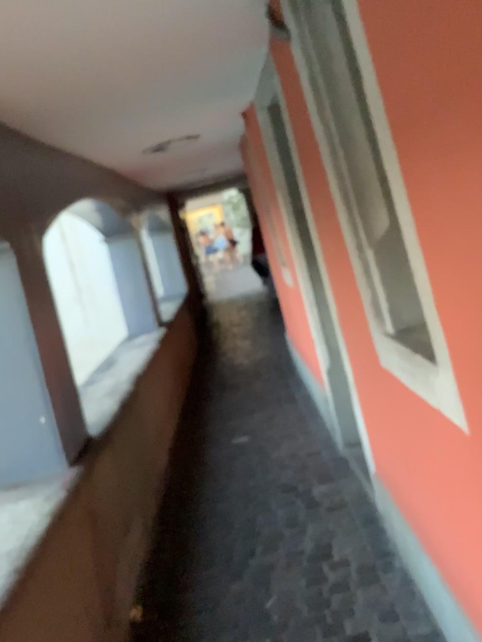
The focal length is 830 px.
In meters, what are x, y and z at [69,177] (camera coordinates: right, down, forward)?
(-0.91, -0.76, 4.36)

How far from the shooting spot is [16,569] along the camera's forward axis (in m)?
2.16

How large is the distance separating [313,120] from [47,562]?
1519mm

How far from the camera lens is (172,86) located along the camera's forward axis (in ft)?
11.0

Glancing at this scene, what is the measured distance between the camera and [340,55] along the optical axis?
203 cm

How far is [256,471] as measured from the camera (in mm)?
4506

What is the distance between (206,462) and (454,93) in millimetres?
3870

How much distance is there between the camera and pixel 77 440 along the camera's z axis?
338 cm

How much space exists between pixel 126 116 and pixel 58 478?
1.74 m

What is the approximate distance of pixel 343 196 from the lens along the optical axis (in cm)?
243

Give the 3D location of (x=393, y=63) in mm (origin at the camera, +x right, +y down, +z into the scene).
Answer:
(260, -439, 1401)

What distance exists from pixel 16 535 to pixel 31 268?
42.7 inches

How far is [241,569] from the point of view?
3353mm

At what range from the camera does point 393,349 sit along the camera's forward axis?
2284 mm

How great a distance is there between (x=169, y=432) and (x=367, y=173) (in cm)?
308

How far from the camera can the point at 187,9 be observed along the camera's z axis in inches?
92.1

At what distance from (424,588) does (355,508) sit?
1.17 m

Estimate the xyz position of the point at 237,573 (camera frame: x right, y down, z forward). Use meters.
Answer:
(-0.01, 1.01, 3.33)

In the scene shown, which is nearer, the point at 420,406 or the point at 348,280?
the point at 420,406
